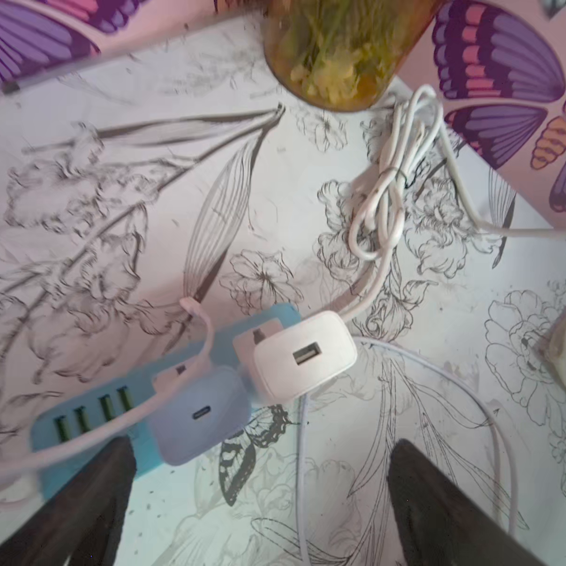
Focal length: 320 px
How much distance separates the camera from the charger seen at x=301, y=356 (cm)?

From where the picture was taken, the charger seen at x=301, y=356 is about 14.0 centimetres away.

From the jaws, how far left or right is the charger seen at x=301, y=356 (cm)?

Compared with the fingertips, the charger seen at x=301, y=356 sits off to the side by 1.6 centimetres to the right.

